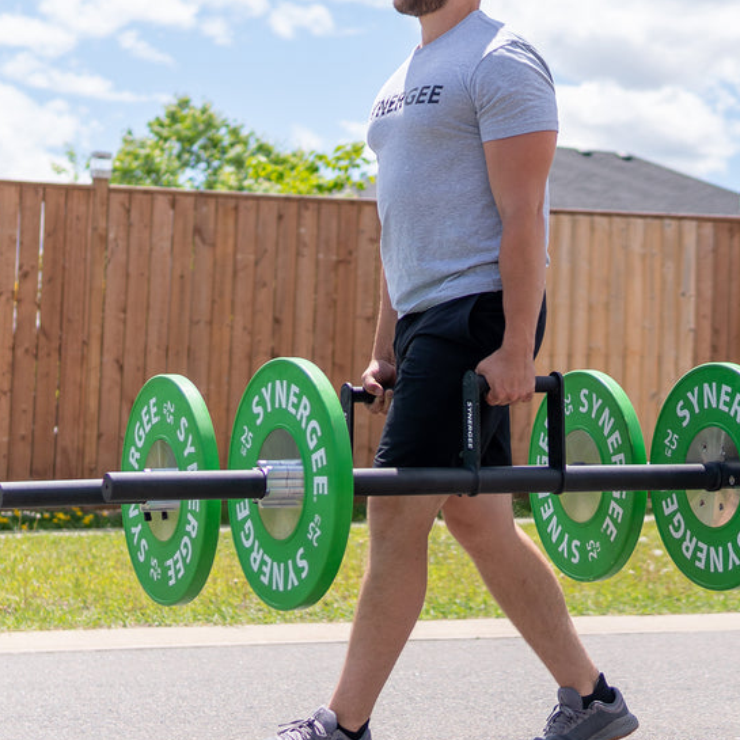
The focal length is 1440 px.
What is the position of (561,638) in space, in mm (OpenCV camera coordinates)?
(479, 673, 3610)

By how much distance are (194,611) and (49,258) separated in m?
3.66

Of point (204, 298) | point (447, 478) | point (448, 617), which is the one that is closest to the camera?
point (447, 478)

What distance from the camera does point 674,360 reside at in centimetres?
987

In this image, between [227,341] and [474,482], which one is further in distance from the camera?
[227,341]

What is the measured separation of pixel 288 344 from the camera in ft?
29.8

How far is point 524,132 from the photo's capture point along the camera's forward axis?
326cm

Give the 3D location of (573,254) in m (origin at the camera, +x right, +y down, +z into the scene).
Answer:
(1.36, -0.77, 9.58)

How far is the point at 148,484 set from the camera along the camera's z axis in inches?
120

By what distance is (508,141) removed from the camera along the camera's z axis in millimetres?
3265

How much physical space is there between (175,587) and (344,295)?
5.83 m

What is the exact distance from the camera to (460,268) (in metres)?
3.38

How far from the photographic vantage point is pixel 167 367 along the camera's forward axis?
895 cm

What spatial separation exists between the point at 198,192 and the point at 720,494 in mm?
5919

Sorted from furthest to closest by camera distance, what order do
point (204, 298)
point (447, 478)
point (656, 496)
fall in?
point (204, 298), point (656, 496), point (447, 478)

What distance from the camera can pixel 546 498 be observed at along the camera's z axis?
4.08m

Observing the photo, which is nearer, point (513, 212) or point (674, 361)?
point (513, 212)

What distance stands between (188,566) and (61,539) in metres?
4.42

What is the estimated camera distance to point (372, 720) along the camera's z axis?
4.07 meters

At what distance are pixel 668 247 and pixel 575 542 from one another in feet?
20.3

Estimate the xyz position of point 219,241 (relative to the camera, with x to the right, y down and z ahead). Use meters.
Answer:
(-0.94, -0.80, 8.96)

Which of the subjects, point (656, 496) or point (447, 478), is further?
point (656, 496)

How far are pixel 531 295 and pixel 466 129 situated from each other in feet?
1.39
